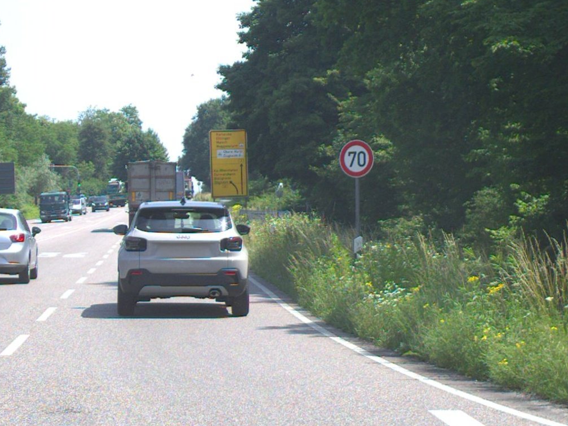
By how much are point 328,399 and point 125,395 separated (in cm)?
162

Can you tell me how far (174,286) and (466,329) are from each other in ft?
25.5

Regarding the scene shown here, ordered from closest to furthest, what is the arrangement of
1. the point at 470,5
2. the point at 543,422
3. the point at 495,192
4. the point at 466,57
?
1. the point at 543,422
2. the point at 470,5
3. the point at 466,57
4. the point at 495,192

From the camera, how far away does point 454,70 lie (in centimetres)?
3561

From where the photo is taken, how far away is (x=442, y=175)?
66320mm

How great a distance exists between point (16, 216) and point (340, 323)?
12.5m

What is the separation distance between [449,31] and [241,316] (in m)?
9.78

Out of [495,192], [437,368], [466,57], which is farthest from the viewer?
[495,192]

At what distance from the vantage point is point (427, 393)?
16.0m

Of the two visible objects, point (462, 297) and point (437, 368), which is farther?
point (462, 297)

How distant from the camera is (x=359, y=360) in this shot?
19.1m

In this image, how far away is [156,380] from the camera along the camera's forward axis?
16.9 metres

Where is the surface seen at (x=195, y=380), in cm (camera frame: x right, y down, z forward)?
(-77, 145, 1692)

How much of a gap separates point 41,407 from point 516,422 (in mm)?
3543

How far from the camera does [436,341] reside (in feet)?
61.1

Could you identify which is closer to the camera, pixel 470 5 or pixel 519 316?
pixel 519 316

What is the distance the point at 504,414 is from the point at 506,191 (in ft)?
140

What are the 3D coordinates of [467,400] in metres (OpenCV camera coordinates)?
(1.45, 1.48, 15.40)

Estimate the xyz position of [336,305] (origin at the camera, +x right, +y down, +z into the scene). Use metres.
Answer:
(0.71, 1.24, 26.26)

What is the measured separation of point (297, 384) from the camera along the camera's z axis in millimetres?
16595

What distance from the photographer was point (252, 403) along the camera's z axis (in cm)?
1516

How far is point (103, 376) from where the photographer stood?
56.1 feet
